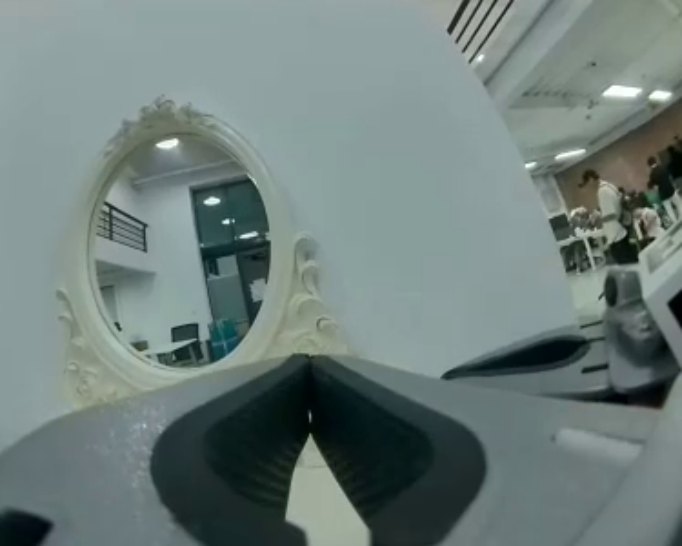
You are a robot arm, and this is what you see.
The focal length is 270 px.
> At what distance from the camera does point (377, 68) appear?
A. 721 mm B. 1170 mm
A.
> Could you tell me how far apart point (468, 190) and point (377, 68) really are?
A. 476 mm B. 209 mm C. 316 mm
A.
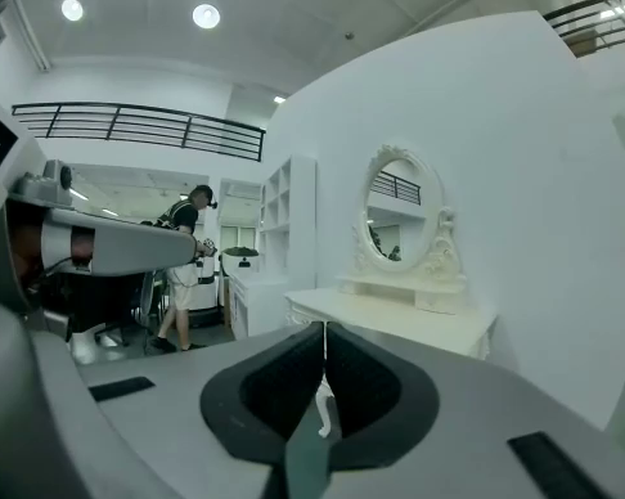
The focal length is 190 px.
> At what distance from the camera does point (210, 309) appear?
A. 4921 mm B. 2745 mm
B.
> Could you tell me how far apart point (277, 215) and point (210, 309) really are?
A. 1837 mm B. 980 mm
A.
